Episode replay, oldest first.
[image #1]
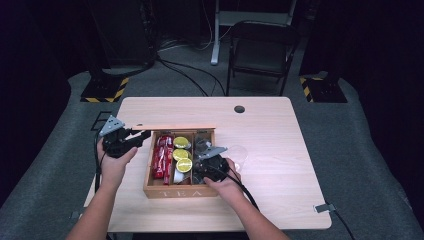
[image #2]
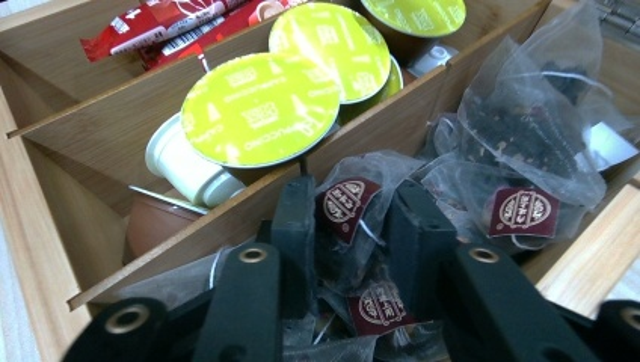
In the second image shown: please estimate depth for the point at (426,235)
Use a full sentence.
Along the camera's viewing axis, the point at (426,235) is 6.7 cm out.
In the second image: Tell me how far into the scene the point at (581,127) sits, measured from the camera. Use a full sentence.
The camera sees the point at (581,127) at a depth of 12.2 cm.
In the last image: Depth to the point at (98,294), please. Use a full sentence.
The range from the camera to the point at (98,294) is 8.2 cm.
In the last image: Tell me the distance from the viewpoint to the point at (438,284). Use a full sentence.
Measured from the camera, the point at (438,284) is 7.0 cm away.
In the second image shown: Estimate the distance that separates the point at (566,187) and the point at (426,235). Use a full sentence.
Between the point at (566,187) and the point at (426,235), the distance is 6.7 cm.
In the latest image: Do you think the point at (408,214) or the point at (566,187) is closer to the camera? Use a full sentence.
Checking the point at (408,214) against the point at (566,187), the one with less depth is the point at (408,214).
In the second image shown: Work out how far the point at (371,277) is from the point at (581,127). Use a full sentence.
Taking depth into account, the point at (371,277) and the point at (581,127) are 10.2 cm apart.
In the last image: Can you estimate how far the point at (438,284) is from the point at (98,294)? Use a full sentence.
The segment joining the point at (98,294) and the point at (438,284) has a length of 8.2 cm.
